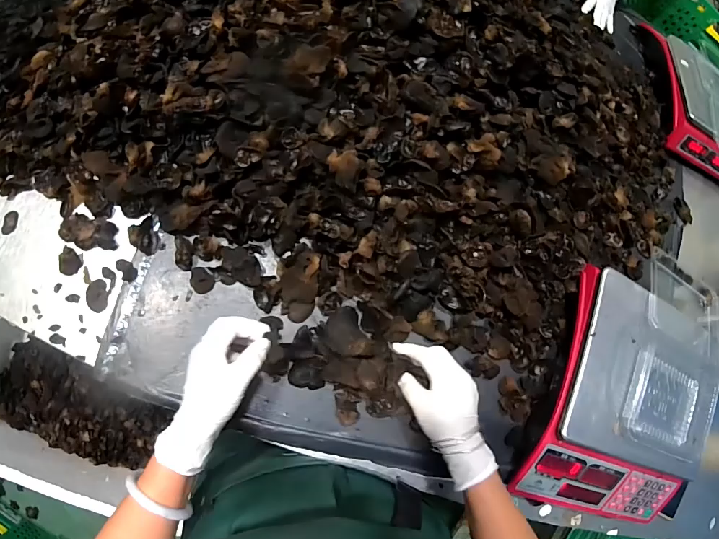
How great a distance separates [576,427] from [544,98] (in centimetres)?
42.0

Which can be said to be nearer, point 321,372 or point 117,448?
point 321,372

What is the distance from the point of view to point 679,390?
1.577ft

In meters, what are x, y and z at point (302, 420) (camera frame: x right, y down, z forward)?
(-0.067, 0.173, 0.491)

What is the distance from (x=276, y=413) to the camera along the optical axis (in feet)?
1.60

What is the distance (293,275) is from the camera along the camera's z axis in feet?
1.66

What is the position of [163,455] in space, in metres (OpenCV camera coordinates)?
(-0.180, 0.163, 0.350)

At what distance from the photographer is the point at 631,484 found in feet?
1.60

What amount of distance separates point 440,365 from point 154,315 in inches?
13.05

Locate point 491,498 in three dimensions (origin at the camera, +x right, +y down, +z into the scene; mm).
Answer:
(133, 228, 391)

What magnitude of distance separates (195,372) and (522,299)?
38.3cm

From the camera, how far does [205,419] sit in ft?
1.22

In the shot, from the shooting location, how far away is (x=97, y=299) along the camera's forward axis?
472mm

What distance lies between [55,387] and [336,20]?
929 mm

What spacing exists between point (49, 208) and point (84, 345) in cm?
18.9

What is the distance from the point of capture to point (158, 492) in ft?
1.12

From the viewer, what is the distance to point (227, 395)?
1.262 feet

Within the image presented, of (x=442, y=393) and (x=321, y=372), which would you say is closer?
(x=442, y=393)

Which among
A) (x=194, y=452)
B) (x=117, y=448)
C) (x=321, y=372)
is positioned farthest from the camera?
(x=117, y=448)

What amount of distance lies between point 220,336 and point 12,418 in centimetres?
85.1

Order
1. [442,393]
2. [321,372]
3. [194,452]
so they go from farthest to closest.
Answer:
[321,372] > [442,393] > [194,452]

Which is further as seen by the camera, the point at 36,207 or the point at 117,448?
the point at 117,448

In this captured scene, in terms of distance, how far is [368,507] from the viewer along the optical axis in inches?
14.29
